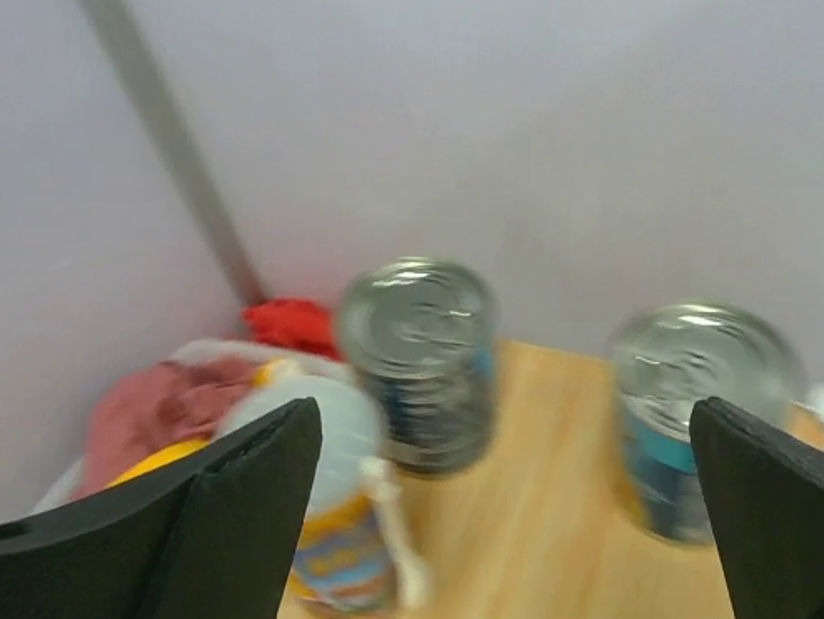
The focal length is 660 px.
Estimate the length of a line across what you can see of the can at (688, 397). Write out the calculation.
True span: about 12.5 cm
Edges: (623, 501), (743, 310)
Span in the image = sqrt((743 - 623)^2 + (501 - 310)^2) = 226 px
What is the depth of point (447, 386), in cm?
33.8
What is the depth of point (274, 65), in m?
0.68
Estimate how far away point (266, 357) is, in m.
0.79
